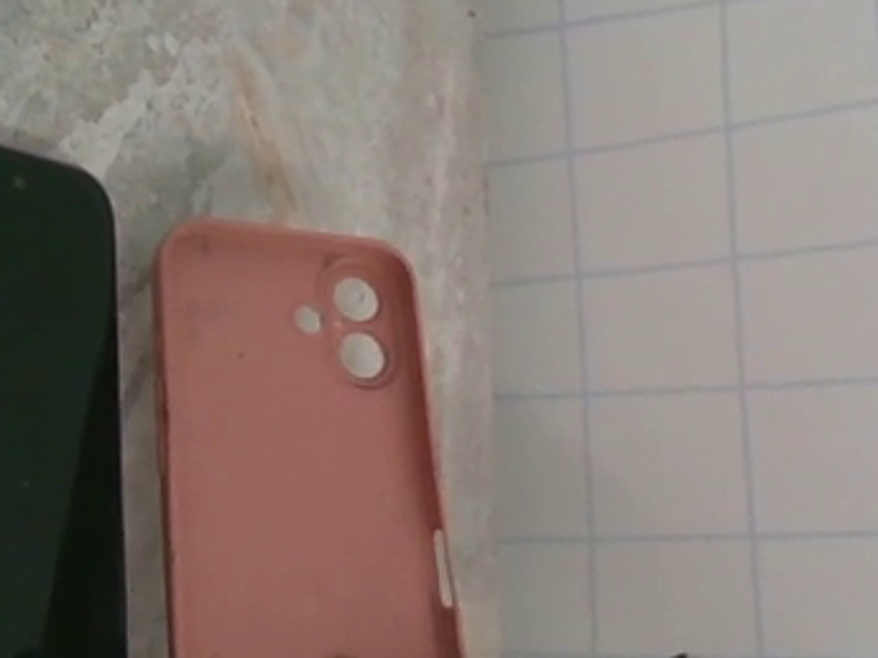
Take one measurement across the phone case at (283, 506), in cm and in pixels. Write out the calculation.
Real size ~ 7.5 cm
Opposite edges: (164, 513), (439, 499)
Apparent size = sqrt((439 - 164)**2 + (513 - 499)**2) = 275 px
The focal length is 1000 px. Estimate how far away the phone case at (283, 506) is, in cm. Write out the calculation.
Distance from the camera = focal length * real size / apparent size = 1000 * 7.5 / 275 = 27.3 cm
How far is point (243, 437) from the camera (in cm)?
26.2
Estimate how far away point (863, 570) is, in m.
0.503
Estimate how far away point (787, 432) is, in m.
0.519
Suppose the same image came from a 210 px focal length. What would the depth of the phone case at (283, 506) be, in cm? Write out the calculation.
Distance from the camera = focal length * real size / apparent size = 210 * 7.5 / 275 = 5.7 cm
